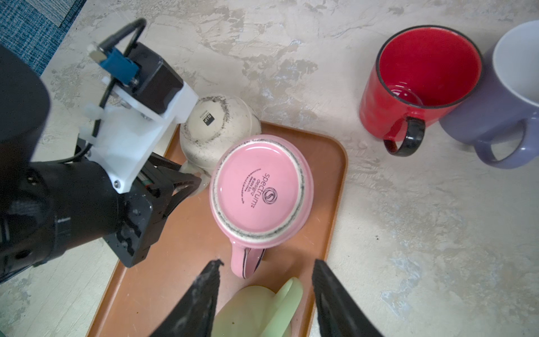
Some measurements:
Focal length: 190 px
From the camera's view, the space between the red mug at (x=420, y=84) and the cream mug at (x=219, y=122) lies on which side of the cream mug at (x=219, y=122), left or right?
right
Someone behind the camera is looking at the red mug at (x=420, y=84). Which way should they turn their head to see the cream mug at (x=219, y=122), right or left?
left
